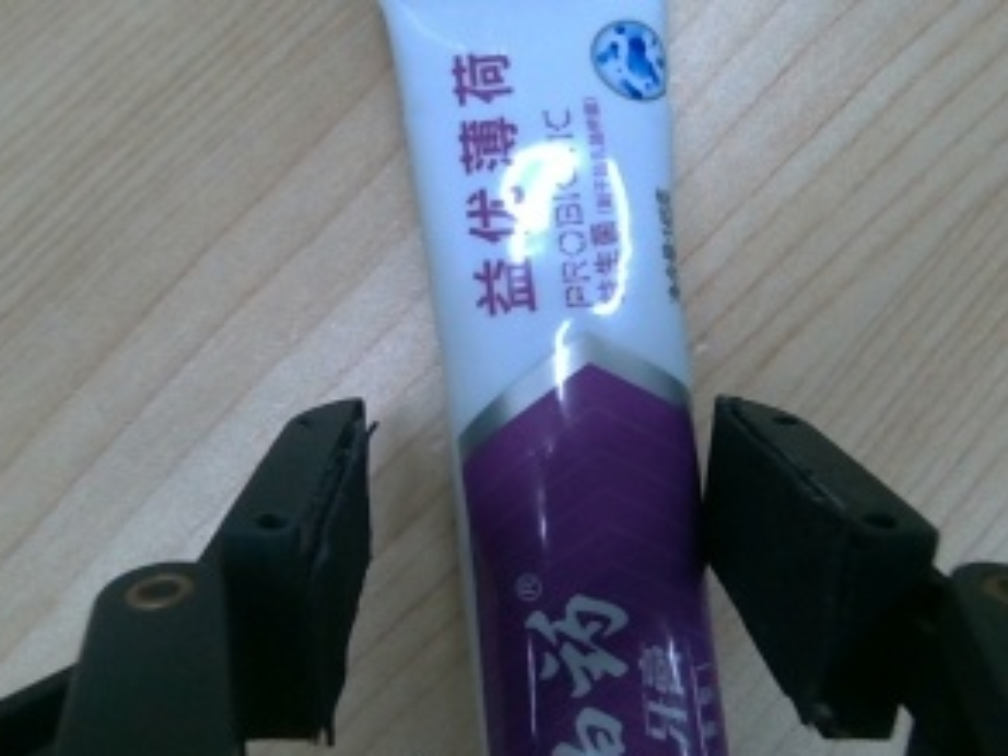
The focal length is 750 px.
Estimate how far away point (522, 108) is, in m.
0.10
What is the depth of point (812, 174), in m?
0.12
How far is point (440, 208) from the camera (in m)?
0.10
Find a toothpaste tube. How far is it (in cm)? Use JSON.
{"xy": [533, 77], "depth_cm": 10.4}
